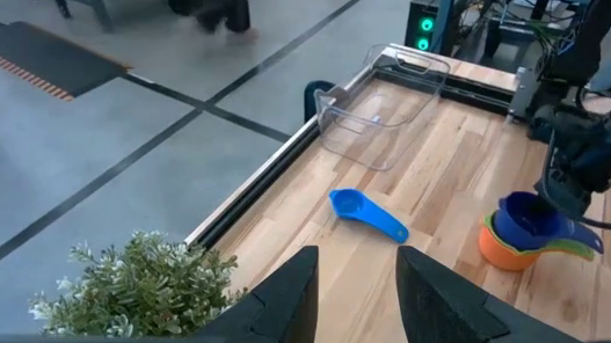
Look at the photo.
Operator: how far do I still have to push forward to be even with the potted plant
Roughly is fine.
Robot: 12 centimetres
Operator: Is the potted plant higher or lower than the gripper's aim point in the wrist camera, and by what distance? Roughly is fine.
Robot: down 9 centimetres
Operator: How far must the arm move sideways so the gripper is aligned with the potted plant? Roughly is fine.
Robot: left 13 centimetres
